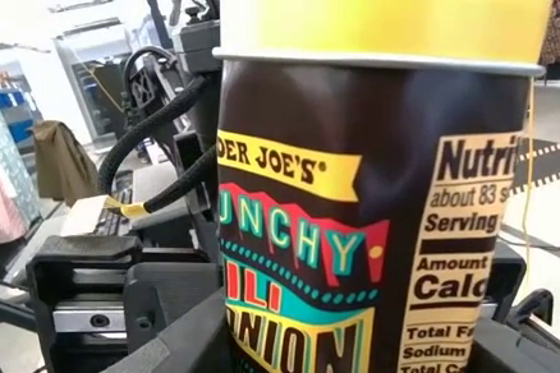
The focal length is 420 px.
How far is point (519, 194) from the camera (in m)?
2.707
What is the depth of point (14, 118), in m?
3.731
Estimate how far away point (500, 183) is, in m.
0.062
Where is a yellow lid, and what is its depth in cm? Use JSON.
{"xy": [453, 30], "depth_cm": 5.2}
